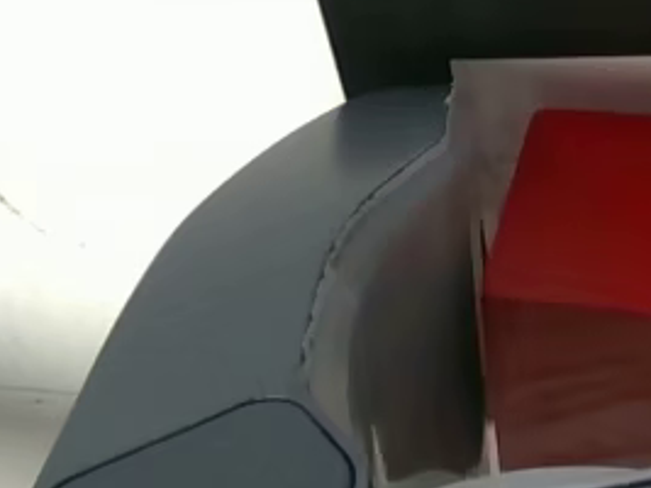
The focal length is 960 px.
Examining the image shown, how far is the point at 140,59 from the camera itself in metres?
0.157

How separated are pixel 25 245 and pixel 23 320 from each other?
0.028 meters

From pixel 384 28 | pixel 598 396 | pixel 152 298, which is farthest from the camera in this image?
pixel 384 28

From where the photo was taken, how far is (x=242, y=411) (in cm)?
7.8

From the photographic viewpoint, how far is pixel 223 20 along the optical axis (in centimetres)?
14.6

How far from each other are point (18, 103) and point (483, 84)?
0.277ft

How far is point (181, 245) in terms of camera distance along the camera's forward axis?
0.317 feet

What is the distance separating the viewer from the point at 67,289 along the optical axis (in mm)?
210

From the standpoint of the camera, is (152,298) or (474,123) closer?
(152,298)

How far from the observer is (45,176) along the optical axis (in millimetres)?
186

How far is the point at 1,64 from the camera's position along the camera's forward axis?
0.168m

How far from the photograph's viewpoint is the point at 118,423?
0.261ft

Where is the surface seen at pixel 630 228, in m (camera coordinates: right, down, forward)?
(0.038, -0.002, 0.114)

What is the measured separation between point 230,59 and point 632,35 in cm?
6.2

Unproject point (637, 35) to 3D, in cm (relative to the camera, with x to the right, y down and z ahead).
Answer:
(4.3, -2.9, 12.5)

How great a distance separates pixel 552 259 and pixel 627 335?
0.042 ft

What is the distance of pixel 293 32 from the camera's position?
0.143 m

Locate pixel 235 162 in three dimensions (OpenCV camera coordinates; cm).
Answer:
(-1.5, -1.4, 16.7)

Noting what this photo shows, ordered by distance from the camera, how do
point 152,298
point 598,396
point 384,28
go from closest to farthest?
point 152,298
point 598,396
point 384,28

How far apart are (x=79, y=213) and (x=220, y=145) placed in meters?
0.041

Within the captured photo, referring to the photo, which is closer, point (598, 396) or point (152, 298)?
point (152, 298)

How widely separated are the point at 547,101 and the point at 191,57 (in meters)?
0.057
